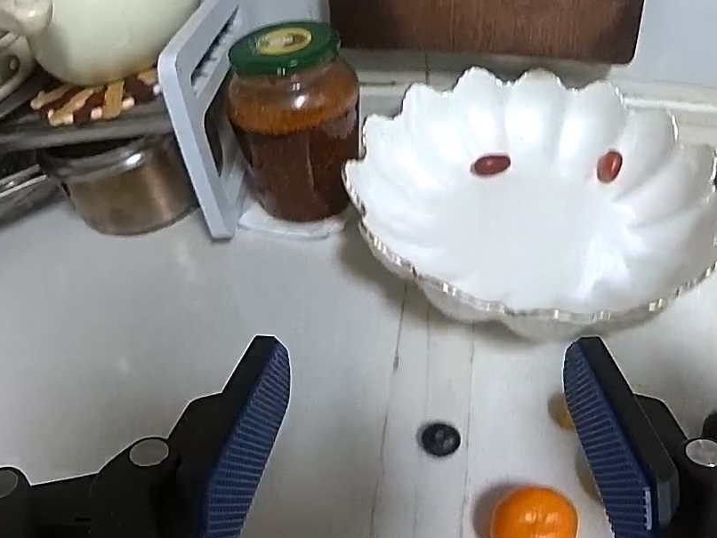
- Which way should the gripper drift, left or right, to bump into the white scalloped bowl at x=654, y=224?
= right
- If this photo were flipped top to bottom, which half would the orange mandarin at x=535, y=522 appear in, right or left?
= right
- If the jar should be pushed toward the orange mandarin at x=535, y=522, do the fingers go on its left or right side in the camera image?
= left
- If a lid made to fit the jar were put over the orange mandarin at x=535, y=522, would it be too small?
= no
- If the orange mandarin at x=535, y=522 and the jar swapped places, would the orange mandarin at x=535, y=522 look smaller to the camera afterward?
= yes
- Moving the jar only sideways to close the gap with the blueberry, does it go left or right?
= right
